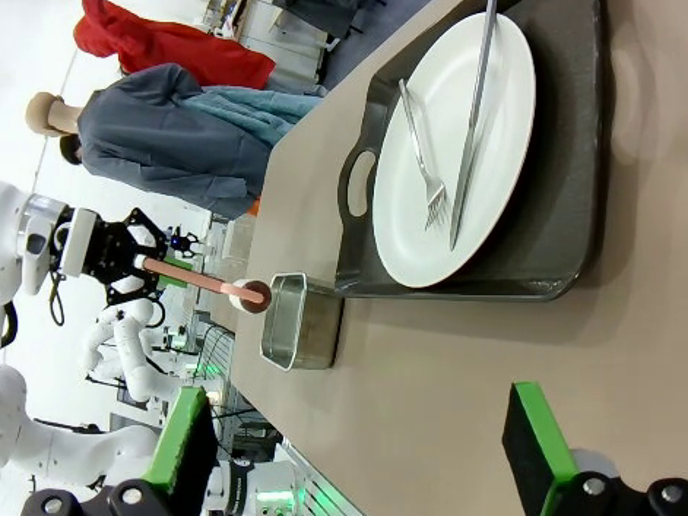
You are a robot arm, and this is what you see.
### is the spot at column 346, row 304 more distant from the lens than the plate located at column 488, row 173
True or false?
True.

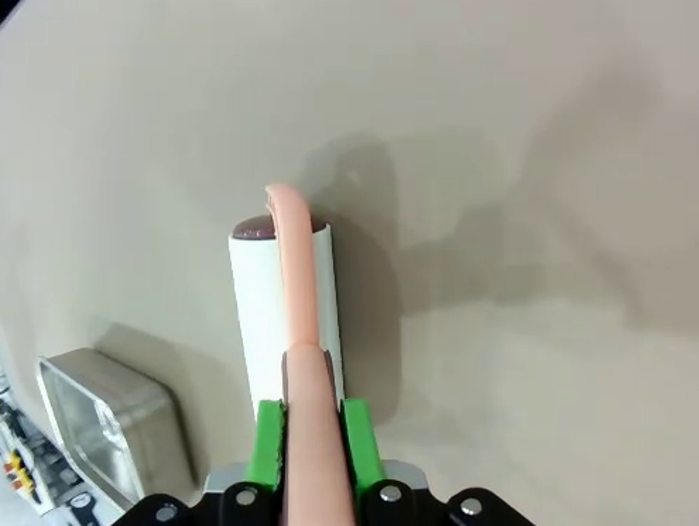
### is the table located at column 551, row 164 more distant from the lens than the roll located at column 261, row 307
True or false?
False.

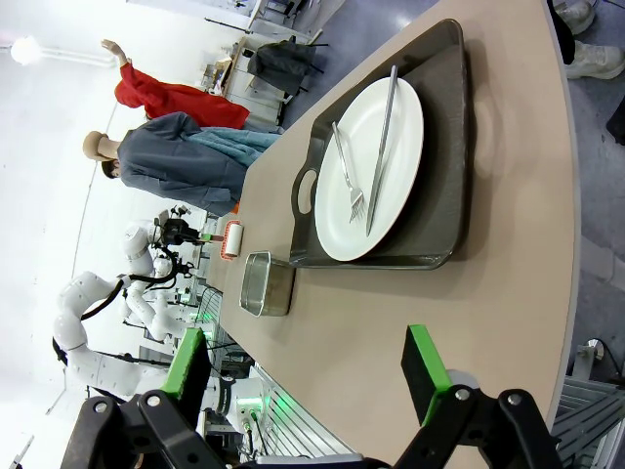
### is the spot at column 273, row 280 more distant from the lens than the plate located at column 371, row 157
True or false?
True.

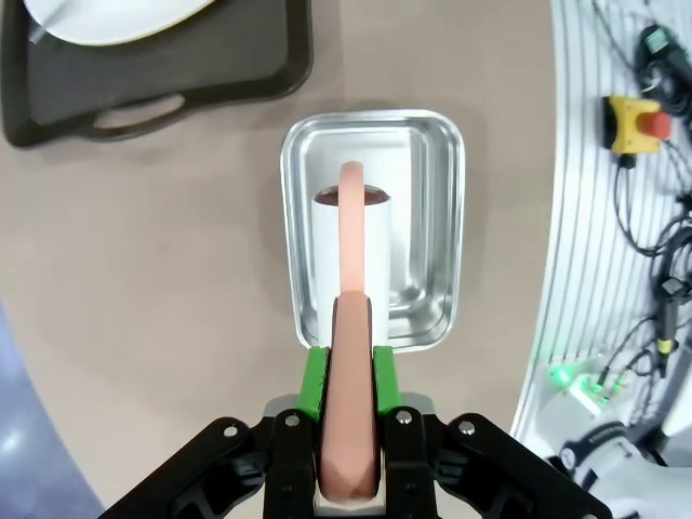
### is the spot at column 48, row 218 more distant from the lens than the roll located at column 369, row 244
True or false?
True.

